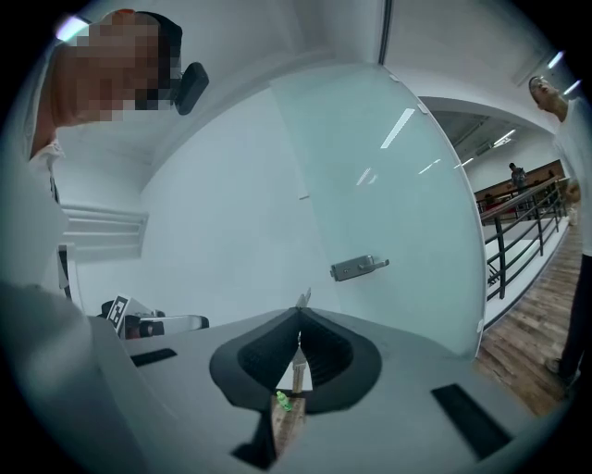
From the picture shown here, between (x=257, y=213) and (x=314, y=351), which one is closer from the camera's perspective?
(x=314, y=351)

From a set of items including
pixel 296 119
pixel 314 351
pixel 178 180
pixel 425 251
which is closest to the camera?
pixel 314 351

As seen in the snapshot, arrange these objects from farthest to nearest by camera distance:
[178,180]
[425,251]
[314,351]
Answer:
1. [178,180]
2. [425,251]
3. [314,351]

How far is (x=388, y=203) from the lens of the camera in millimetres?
556

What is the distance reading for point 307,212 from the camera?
2.258 feet

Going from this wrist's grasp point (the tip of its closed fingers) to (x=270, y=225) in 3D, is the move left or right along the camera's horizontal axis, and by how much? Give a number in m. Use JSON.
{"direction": "left", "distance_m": 0.134}

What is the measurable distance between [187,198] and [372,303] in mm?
1447

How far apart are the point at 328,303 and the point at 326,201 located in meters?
0.485

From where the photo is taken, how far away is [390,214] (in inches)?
21.70

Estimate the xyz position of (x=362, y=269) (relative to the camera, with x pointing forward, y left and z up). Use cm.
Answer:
(52.1, -26.0, -12.9)

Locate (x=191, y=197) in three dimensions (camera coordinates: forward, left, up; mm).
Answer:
(939, 838, 318)

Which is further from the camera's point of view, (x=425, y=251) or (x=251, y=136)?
(x=251, y=136)

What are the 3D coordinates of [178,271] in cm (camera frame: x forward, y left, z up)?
(94.7, 99.8, -28.7)

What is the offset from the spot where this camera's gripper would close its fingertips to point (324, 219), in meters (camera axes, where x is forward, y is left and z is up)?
(0.526, -0.132, 0.134)

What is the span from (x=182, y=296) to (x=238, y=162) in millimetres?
1147

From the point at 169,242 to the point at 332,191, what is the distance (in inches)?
54.69

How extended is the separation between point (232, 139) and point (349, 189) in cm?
91.9

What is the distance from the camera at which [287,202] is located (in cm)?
71.8

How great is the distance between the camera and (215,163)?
0.892 metres

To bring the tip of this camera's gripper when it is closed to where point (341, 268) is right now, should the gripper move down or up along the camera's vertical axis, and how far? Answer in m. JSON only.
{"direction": "down", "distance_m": 0.073}

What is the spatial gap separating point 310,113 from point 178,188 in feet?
4.053

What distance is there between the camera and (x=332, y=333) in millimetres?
67

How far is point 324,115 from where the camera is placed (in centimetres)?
64.7

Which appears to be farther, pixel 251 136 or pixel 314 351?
pixel 251 136

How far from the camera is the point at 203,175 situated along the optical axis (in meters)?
0.917

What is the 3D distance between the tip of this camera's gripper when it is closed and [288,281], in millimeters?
614

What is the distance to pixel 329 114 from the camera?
0.638m
